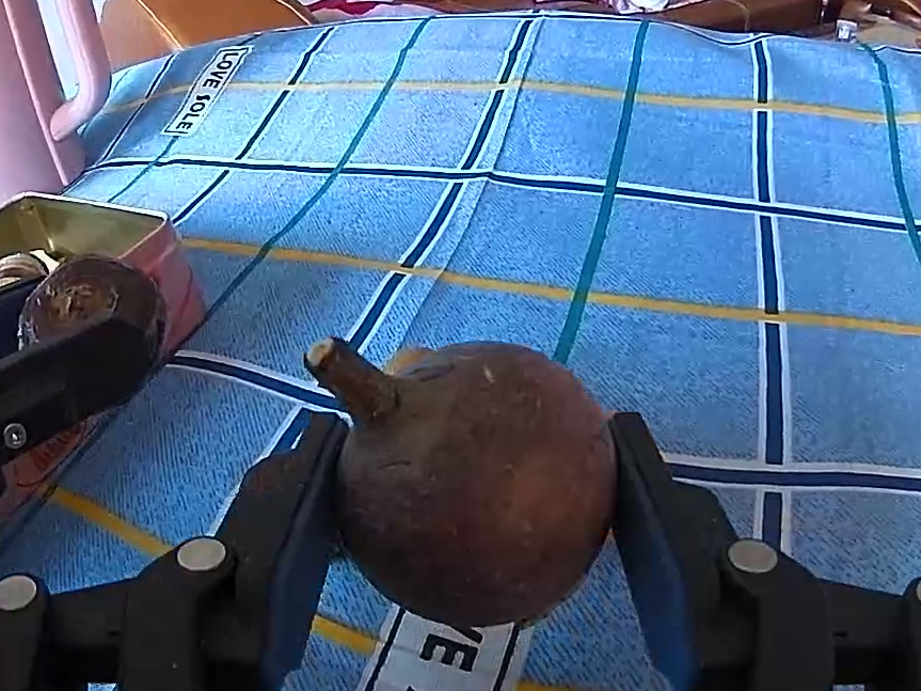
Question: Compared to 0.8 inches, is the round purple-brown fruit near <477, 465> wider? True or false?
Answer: true

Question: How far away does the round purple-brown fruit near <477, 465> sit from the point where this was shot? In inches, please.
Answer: 3

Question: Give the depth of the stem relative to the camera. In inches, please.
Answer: 4

